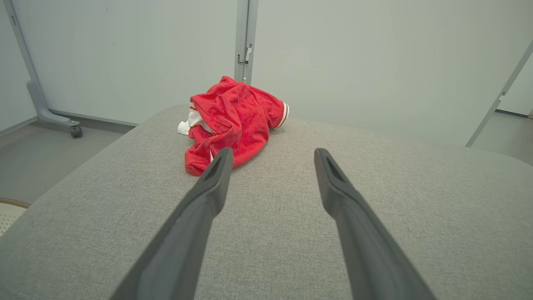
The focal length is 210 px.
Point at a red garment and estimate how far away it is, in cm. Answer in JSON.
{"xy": [233, 122], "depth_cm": 31.2}
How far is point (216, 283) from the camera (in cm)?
20.3
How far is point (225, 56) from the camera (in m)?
0.739
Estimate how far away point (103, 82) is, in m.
0.848
